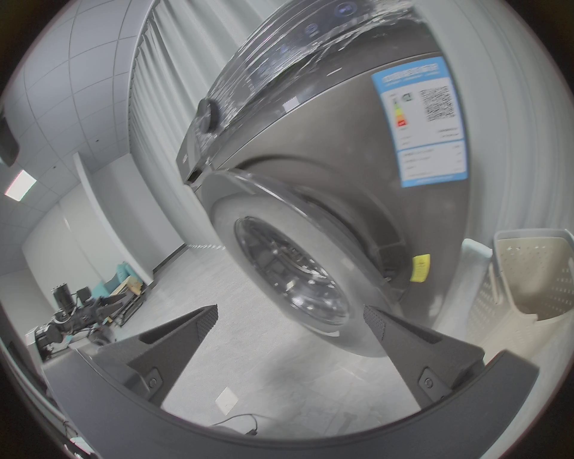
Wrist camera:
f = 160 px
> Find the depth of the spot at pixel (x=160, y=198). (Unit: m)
2.58 m
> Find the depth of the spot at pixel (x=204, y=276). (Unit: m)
1.61 m
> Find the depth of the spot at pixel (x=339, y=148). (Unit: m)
0.15 m
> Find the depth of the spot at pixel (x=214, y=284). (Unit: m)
1.35 m
